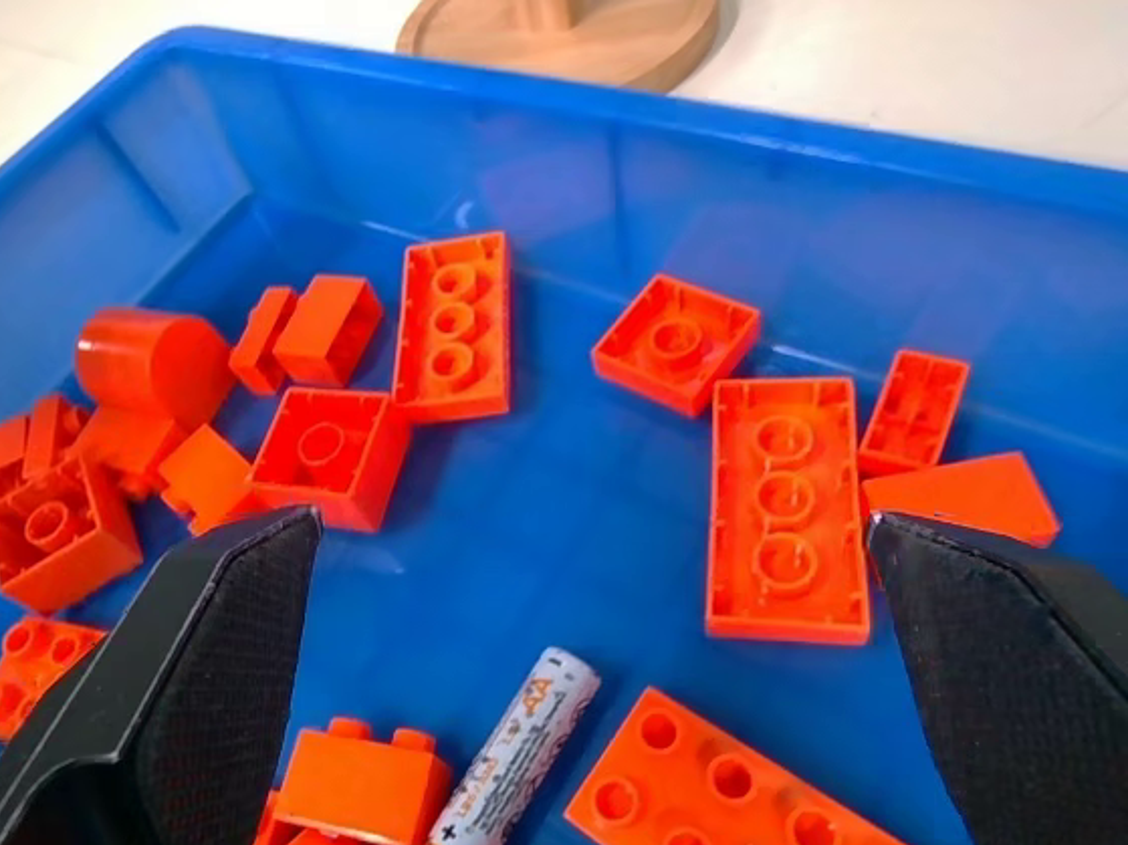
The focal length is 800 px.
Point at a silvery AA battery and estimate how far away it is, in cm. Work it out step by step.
Location: (493, 795)
Endpoints: (484, 745), (541, 779)
Size in the image = √((541 - 484)² + (779 - 745)²) = 66 px
Physical size ≈ 1.3 cm
Depth = focal length × physical size / size in the image = 800 × 1.3 / 66 = 15.8 cm
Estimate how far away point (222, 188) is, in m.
0.282
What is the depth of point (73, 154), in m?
0.249
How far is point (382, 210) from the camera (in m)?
0.254
